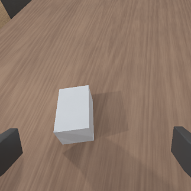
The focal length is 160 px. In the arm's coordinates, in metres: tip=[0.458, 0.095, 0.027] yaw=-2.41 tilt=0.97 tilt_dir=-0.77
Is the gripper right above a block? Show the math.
Block: at (74, 115)
Going straight down, the gripper lands at: (101, 153)
Offset right in the image: about -0.019 m
Offset up in the image: about 0.024 m
Image right, in the arm's axes = (cos(yaw), sin(yaw)) = (cos(-2.41), sin(-2.41)) = (-0.744, -0.668)
Image up, in the arm's axes = (-sin(yaw), cos(yaw)) = (0.668, -0.744)
Move = offset right * image right + offset up * image up = -0.019 * (-0.744, -0.668) + 0.024 * (0.668, -0.744) = (0.030, -0.005) m
Target = tip + move = (0.458, 0.095) + (0.030, -0.005) = (0.488, 0.090) m
Distance to move = sqrt(0.030^2 + (-0.005)^2) = 0.030 m
Lined up (within 0.02 m)? 0.030 >= 0.02, so no
